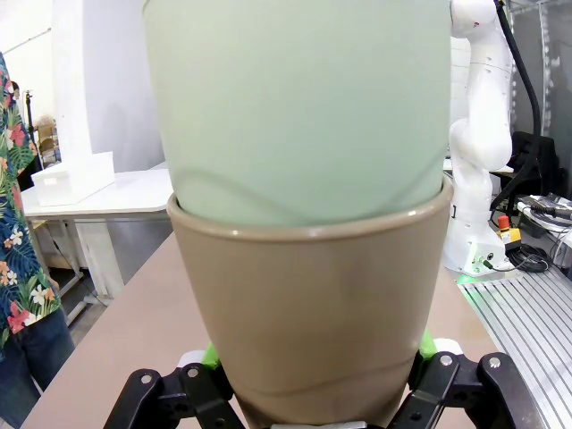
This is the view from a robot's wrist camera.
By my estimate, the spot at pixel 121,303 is 51 cm from the camera.
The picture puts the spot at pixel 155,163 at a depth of 240 cm.
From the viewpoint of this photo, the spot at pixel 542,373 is 43 cm away.
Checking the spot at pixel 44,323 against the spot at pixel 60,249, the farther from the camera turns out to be the spot at pixel 60,249.
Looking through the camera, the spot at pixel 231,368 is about 9 cm away.
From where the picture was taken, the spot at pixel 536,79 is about 244 cm away.
